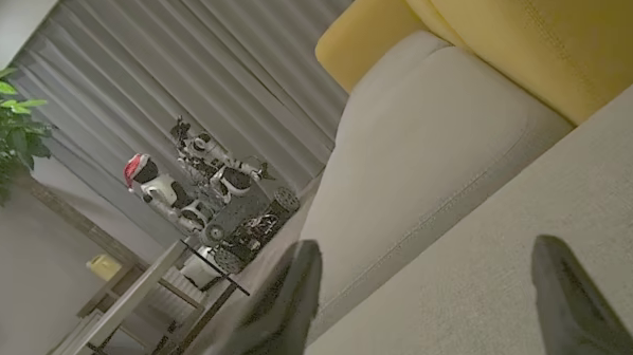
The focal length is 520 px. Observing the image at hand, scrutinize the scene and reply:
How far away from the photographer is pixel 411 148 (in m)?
0.874

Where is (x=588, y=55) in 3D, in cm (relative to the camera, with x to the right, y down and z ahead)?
(29.8, -13.8, 54.3)

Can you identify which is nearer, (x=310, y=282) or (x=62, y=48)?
(x=310, y=282)

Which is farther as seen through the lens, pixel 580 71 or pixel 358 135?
pixel 358 135

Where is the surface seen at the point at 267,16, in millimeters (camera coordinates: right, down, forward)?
(-321, -1110, 3818)

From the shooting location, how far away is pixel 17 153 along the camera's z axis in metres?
3.490

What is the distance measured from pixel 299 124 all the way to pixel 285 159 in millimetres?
292

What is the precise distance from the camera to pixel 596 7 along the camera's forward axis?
0.518 m

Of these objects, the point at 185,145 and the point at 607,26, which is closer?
the point at 607,26

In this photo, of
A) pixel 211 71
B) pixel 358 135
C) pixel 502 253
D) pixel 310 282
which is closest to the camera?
pixel 310 282

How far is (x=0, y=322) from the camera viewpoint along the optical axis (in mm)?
2999

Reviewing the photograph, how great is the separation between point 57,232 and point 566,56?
3.781m

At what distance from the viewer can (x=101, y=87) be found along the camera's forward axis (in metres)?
4.143

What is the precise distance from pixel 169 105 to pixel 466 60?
3207 millimetres

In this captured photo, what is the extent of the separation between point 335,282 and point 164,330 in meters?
3.202

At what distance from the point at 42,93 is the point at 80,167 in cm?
58.0

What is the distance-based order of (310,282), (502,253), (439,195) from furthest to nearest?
(439,195) → (502,253) → (310,282)

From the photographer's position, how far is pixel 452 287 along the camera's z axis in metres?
0.381

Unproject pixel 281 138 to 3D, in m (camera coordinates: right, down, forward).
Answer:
(-0.251, -0.285, 4.063)

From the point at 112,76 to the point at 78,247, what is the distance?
48.71 inches

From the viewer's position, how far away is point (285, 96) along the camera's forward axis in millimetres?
3970

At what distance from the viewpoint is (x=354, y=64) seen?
2.984m

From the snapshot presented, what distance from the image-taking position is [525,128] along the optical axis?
65.9 cm
